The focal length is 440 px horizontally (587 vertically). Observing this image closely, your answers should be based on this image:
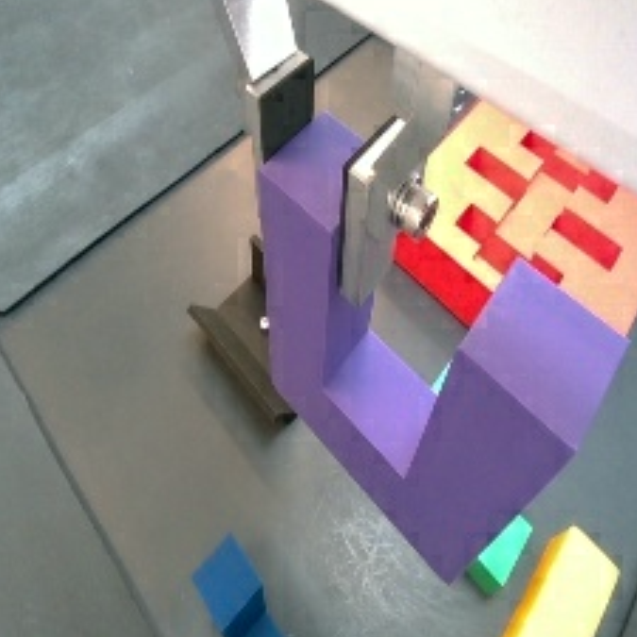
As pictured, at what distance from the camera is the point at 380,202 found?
112 mm

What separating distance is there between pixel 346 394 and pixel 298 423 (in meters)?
0.24

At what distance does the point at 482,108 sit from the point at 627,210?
176 mm

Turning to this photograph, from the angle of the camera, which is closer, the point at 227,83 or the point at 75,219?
the point at 75,219

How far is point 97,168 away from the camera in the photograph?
48.4cm

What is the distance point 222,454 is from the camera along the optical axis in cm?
39.0

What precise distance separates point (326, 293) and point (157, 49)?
1.588ft

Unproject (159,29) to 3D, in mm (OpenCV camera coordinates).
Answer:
(-188, -257, 516)

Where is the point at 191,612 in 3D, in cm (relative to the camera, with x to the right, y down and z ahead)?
(-9.9, 17.2, 33.4)

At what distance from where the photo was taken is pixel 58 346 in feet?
1.41

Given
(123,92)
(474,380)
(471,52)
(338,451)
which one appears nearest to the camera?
(471,52)

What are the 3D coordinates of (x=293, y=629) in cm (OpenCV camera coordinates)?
(-2.0, 17.9, 33.3)

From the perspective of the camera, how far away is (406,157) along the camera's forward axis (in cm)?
10.9

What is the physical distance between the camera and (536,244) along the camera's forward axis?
455 mm

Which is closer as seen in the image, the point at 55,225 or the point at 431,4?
the point at 431,4

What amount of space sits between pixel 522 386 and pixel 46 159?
50.8 cm

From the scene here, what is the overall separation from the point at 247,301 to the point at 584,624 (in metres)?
0.34

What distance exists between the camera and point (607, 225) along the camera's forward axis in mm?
463

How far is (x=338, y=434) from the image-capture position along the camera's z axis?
0.18m

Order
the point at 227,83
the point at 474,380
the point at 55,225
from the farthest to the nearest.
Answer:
the point at 227,83
the point at 55,225
the point at 474,380

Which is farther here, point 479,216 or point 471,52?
point 479,216

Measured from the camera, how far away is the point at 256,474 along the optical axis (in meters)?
0.39

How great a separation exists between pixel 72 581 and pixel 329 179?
0.31 m
